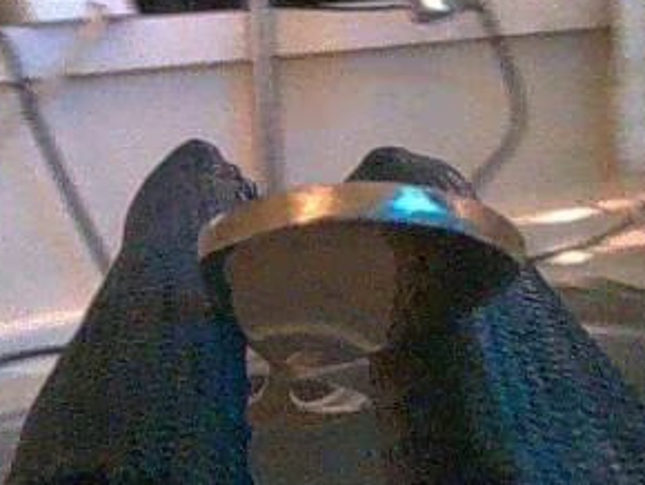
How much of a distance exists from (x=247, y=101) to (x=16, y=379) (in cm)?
25.0

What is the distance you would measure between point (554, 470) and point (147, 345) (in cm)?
3.0

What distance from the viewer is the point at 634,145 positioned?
74.8 centimetres

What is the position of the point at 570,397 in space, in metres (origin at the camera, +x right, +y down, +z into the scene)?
(0.018, 0.011, 0.069)

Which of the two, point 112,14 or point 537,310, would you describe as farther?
point 112,14

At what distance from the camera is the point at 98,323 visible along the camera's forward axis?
72 millimetres

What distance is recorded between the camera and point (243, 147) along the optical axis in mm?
656

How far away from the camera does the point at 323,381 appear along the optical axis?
0.305ft

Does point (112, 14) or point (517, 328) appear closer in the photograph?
point (517, 328)

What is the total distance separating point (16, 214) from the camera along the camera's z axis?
581mm

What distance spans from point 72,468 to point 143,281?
1.6 cm

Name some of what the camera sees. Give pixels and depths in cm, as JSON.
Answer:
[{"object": "spoon", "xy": [363, 241], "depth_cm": 7.2}]

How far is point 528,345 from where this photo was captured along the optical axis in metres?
0.073

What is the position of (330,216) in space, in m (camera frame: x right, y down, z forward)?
(0.001, -0.002, 0.070)

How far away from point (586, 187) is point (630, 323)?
8.37 inches

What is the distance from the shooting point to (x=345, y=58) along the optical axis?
0.695 metres

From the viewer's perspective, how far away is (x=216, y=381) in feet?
0.224
